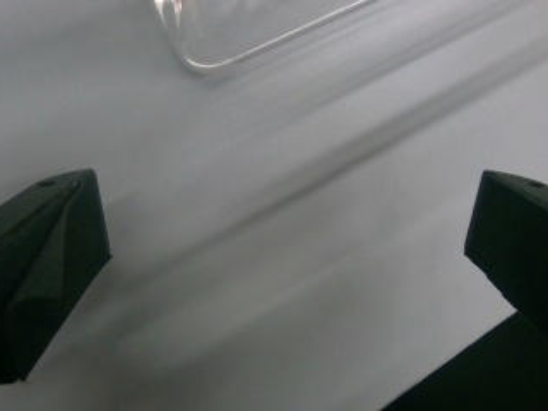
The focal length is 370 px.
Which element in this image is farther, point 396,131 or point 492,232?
point 396,131

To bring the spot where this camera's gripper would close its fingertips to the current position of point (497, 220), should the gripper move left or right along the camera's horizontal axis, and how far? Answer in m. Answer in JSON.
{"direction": "right", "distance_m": 0.047}

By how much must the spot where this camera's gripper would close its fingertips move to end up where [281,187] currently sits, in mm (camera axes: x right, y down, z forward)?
(-2, -1, 5)

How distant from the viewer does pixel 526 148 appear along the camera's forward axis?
134 millimetres

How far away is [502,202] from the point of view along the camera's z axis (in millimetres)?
82

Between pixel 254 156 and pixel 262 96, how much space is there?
18mm

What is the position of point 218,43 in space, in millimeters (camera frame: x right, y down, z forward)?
(-16, -46, 106)

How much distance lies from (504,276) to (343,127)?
60mm

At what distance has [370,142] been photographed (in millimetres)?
119

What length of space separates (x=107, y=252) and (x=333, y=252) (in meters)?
0.067

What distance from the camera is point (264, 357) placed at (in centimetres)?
11.4

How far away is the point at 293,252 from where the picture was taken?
115 mm

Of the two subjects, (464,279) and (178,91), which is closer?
(178,91)

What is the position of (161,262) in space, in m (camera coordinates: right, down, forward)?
(-0.032, 0.016, 0.105)

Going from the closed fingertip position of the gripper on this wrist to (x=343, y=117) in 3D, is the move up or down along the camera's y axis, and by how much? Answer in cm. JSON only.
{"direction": "up", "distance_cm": 2.3}

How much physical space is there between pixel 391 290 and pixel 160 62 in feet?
0.328

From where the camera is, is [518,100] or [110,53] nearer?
[110,53]

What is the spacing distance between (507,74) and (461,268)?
70 millimetres

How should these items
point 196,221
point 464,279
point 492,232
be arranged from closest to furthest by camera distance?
point 492,232 → point 196,221 → point 464,279

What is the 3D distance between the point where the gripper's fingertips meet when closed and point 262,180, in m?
0.008

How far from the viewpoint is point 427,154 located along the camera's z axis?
0.124m

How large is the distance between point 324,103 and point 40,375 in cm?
11.1

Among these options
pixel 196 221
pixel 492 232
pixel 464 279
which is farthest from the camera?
pixel 464 279

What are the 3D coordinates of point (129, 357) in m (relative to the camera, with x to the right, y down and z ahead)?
(-0.041, 0.043, 0.104)

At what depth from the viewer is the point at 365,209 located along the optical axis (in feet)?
0.393

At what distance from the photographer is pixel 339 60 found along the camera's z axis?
0.115 meters

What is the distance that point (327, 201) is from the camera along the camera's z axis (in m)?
0.117
